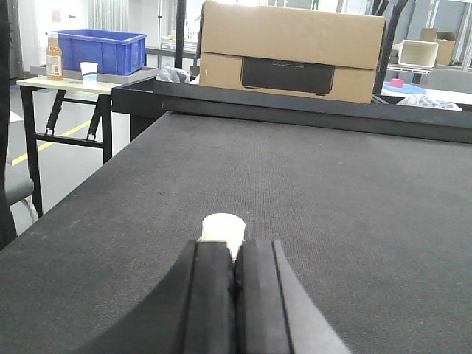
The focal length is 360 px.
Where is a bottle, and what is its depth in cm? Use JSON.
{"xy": [54, 58], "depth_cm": 163.0}
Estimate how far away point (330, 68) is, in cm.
103.0
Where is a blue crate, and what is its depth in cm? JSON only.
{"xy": [100, 50], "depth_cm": 162.3}
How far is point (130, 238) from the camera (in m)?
0.390
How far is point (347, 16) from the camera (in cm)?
101.7
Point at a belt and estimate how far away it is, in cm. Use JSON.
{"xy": [332, 185], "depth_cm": 58.9}
